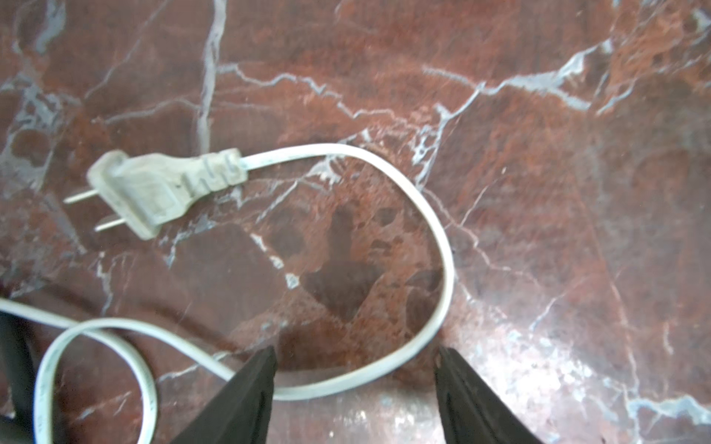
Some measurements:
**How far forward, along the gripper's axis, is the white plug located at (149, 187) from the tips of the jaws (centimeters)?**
2.4 cm

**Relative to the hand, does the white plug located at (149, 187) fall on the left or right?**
left

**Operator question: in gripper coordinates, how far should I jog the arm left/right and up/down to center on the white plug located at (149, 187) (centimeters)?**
7.5 cm to the left and 5.7 cm up

